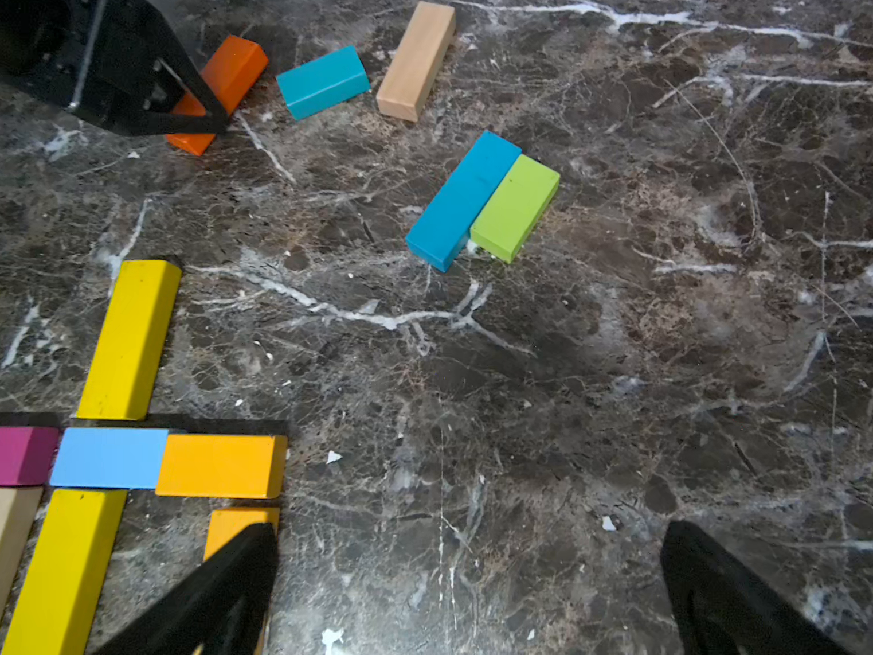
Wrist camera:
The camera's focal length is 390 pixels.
Question: Is the gripper going to be short of the blue bar at (437, 240) even after moving 8.2 centimetres in the direction it points?
Answer: yes

Question: How far the fingers are from the green block at (517, 204)? Answer in centimetres.
Answer: 18.9

Question: Which way, and how far, should the hand shift sideways to be centered on the orange crossbar block at (238, 63)? Answer in centimetres. Count right as positive.
Answer: -16.8

